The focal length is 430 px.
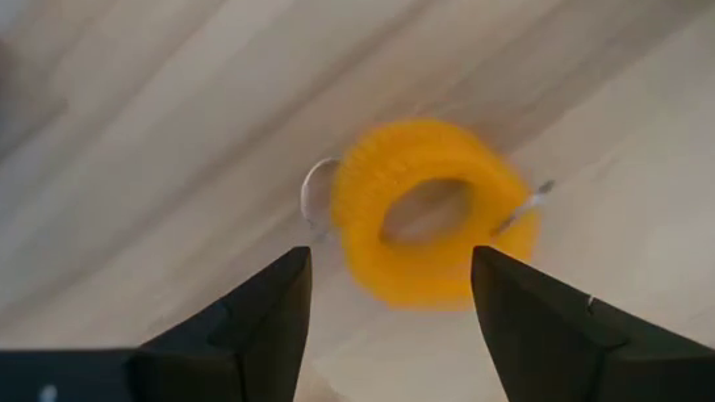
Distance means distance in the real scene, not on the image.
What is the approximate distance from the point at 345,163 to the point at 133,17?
0.069m

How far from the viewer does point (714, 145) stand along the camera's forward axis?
0.130 meters

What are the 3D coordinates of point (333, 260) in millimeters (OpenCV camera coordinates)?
(-8, 19, 134)

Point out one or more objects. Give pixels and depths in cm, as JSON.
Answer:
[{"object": "small orange coiled spring keychain", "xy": [431, 210], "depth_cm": 12.9}]

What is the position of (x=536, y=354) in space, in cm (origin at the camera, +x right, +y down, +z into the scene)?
(3.2, 2.7, 7.5)

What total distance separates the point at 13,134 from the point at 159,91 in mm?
44

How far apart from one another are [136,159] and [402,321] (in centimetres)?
9.7

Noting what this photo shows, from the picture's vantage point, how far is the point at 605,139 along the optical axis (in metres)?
0.127

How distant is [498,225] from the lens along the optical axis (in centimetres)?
12.7

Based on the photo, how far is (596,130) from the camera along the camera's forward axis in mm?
126

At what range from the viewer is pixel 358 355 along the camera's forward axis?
0.145 meters

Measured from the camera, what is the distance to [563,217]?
134mm

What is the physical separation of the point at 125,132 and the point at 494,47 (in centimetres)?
10.7

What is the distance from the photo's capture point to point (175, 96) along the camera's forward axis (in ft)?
0.385

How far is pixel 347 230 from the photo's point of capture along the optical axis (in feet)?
0.394

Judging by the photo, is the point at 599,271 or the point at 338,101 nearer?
the point at 338,101

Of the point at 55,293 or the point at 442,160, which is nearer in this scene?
the point at 442,160
